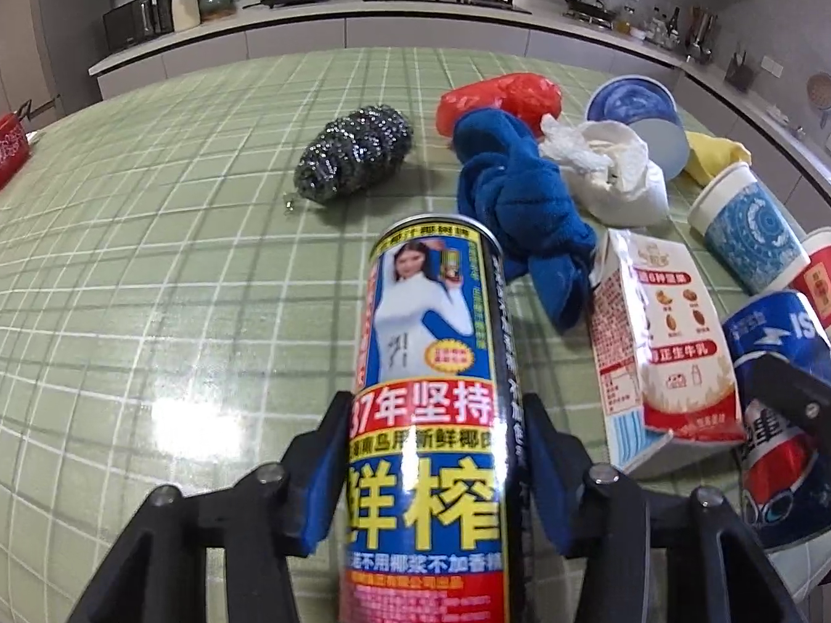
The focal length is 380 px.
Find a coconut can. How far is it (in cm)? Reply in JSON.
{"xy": [432, 409], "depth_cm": 8.4}
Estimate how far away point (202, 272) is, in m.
0.15
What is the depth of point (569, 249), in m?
0.15
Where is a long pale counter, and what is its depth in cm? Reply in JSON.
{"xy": [334, 19], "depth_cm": 109.8}
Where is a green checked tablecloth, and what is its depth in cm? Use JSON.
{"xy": [136, 268], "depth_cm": 15.3}
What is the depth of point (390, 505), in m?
0.07
